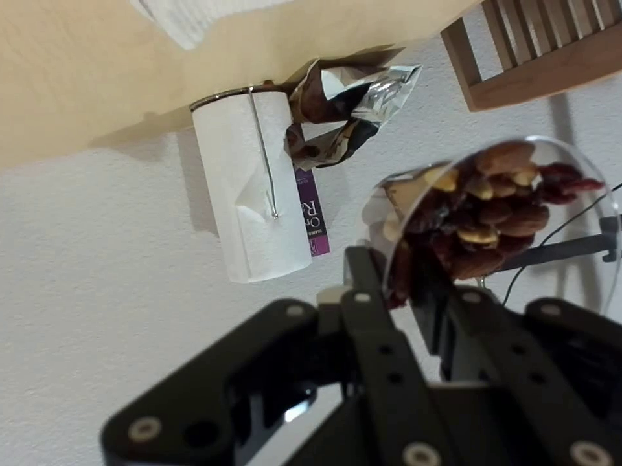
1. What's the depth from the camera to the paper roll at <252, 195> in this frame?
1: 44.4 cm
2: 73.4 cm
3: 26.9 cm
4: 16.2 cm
2
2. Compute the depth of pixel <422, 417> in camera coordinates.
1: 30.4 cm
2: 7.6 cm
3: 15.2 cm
2
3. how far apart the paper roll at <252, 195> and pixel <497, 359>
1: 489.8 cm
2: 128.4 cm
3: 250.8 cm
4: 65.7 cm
4
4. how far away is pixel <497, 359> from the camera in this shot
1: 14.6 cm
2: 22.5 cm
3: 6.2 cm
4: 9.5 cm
4
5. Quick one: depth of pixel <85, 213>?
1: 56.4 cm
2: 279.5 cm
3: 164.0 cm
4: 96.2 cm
4
